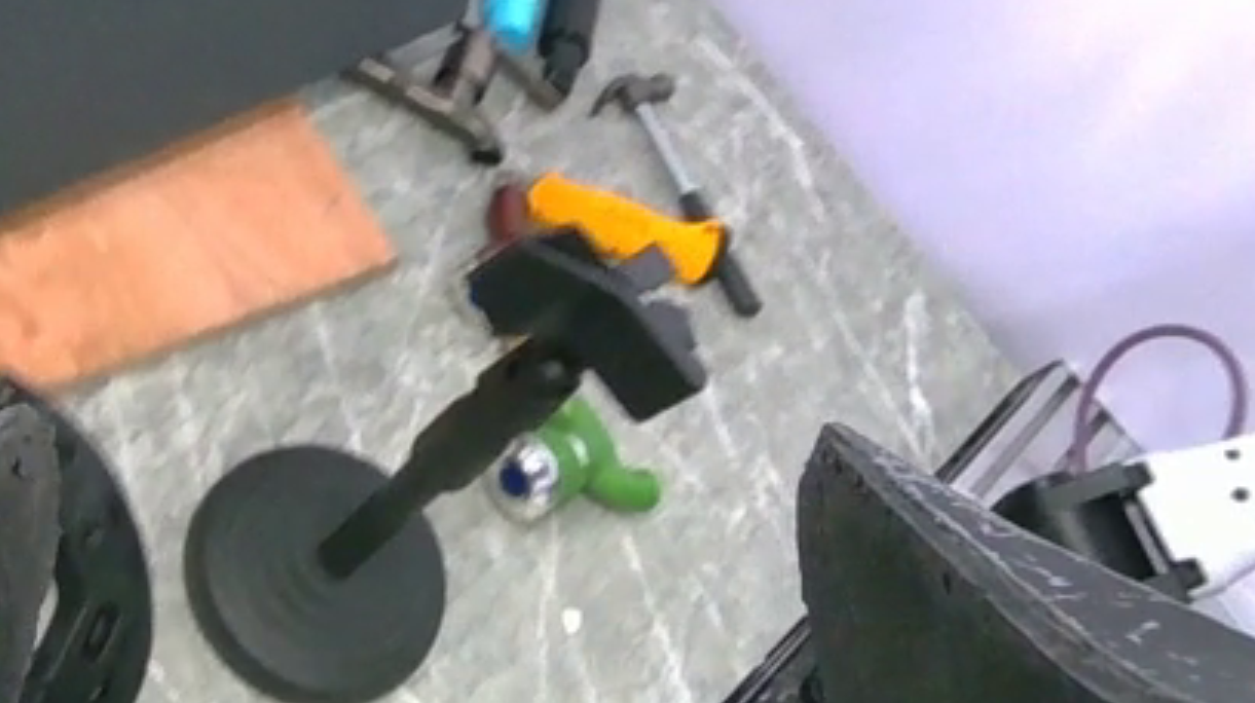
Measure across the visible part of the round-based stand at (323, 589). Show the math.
Physical size ≈ 10.8 cm
Edge pixels: (224, 475), (402, 680)
Size in the image = √((402 − 224)² + (680 − 475)²) = 271 px
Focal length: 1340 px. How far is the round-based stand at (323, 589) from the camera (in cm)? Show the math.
Distance = focal length × physical size ÷ size in the image = 1340 × 10.8 ÷ 271 = 53.4 cm
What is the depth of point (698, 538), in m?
0.66
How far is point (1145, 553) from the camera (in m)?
0.57
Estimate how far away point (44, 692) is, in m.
0.26
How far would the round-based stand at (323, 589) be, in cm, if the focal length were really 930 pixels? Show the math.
Distance = focal length × physical size ÷ size in the image = 930 × 10.8 ÷ 271 = 37.1 cm
